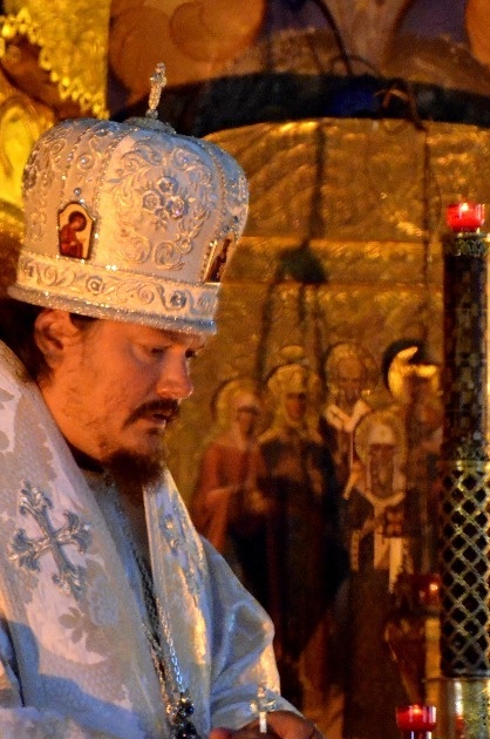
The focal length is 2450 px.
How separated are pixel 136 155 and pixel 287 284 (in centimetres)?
356

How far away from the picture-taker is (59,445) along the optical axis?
11.9ft

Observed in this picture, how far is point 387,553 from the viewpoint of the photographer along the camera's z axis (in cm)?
719

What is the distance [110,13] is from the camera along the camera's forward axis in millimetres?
7157

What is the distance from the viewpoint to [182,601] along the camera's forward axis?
3.74 metres

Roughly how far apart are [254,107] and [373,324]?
0.75 meters

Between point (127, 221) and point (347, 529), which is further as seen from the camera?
point (347, 529)

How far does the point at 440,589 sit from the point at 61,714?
284 cm

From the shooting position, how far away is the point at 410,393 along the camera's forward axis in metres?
7.25

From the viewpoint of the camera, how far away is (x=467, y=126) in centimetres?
738

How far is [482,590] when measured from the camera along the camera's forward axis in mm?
5927

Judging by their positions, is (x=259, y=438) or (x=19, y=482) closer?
(x=19, y=482)

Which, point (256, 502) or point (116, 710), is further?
point (256, 502)

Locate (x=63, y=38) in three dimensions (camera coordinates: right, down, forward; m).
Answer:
(-0.50, -0.92, 6.78)

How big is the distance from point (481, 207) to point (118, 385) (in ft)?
8.70

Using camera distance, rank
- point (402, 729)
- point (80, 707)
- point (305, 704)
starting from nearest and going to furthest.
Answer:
1. point (80, 707)
2. point (402, 729)
3. point (305, 704)

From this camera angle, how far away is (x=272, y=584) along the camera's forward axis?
7112 mm

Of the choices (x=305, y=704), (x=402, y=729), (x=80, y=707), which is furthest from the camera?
(x=305, y=704)

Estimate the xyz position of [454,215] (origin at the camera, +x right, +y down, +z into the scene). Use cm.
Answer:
(52, -38, 604)

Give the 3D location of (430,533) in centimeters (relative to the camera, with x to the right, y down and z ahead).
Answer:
(54, 48, 721)

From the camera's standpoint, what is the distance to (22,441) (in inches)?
141

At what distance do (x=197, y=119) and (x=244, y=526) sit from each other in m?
1.22

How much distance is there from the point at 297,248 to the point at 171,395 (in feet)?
12.0
